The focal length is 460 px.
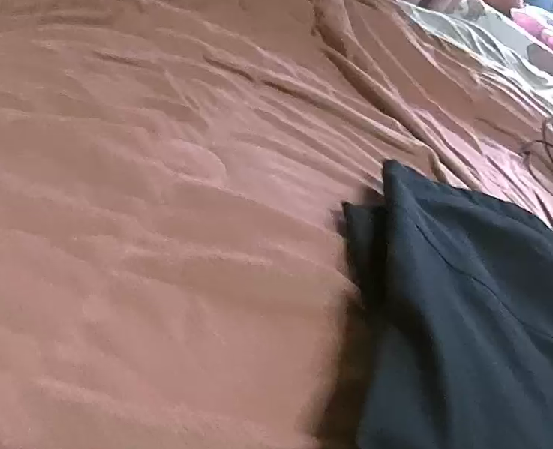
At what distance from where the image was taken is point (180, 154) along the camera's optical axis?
34.9 centimetres

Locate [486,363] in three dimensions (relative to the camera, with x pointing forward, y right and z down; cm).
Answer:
(25.3, 13.1, 8.0)

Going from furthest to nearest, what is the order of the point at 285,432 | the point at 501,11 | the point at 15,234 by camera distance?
the point at 501,11, the point at 15,234, the point at 285,432

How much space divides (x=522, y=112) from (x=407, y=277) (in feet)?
2.53

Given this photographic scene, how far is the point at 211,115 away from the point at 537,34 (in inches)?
69.18

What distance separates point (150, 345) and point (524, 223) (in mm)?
372

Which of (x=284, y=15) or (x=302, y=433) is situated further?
(x=284, y=15)

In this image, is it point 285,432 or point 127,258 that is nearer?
point 285,432

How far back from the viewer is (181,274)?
0.841 feet

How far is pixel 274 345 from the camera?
242mm

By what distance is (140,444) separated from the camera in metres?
0.17

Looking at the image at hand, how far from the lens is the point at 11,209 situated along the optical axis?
0.806 ft

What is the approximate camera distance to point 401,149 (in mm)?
540

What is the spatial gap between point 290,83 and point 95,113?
264 mm

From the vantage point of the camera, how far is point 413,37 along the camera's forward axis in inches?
32.18

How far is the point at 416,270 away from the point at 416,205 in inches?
4.54

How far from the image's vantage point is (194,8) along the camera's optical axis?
69.4 centimetres

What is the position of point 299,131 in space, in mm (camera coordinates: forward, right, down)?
(463, 23, -95)

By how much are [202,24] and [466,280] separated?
0.46m

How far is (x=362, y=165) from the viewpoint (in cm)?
46.7

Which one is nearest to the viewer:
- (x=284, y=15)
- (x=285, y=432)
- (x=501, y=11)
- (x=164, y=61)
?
(x=285, y=432)

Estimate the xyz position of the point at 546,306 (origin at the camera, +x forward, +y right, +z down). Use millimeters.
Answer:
(348, 236, 58)

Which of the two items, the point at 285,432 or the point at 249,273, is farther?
the point at 249,273
